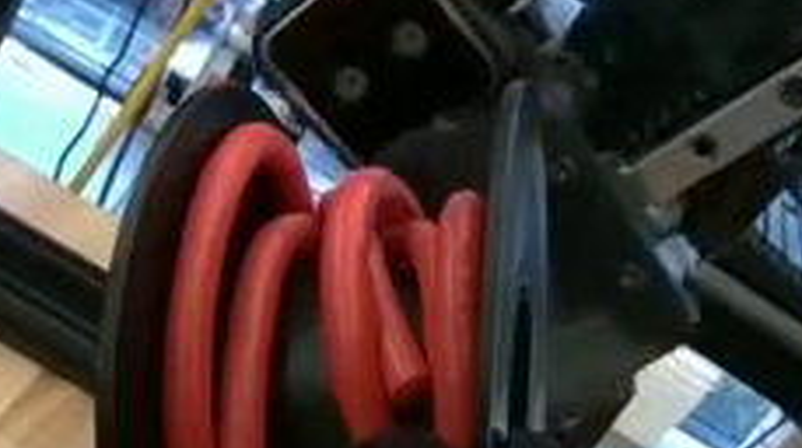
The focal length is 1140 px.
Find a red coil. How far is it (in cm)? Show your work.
Pixel: (372, 225)
Opposite edges: (164, 376), (472, 387)
Size in pixels = sqrt((472 - 164)^2 + (387 - 376)^2) = 308 px
Actual size: about 2.9 cm
Depth = focal length * actual size / size in pixels = 1140 * 2.9 / 308 = 10.7 cm
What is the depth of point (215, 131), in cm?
12.2
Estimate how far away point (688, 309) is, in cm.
21.5
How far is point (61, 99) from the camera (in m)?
3.028
